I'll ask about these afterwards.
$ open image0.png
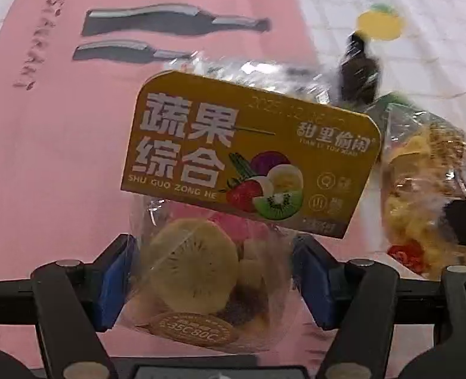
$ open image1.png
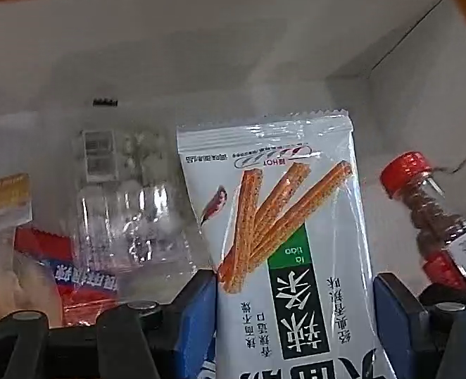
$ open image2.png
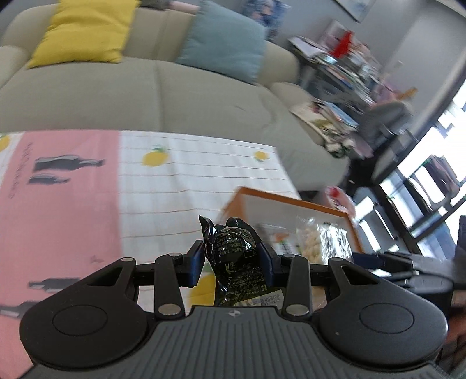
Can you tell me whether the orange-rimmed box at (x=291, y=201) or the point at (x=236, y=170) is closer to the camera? The orange-rimmed box at (x=291, y=201) is in front.
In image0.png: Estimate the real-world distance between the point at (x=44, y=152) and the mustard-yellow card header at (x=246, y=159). roughly 220 mm
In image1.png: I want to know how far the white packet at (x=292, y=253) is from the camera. Approximately 150 mm.
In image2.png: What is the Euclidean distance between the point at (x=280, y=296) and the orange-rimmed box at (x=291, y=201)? Around 283 mm.
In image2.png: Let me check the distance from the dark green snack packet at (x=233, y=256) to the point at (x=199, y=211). ~303 mm
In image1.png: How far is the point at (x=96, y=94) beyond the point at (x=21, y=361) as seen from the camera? The gap is 184 mm.
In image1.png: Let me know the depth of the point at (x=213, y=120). Roughly 294 mm from the viewpoint.
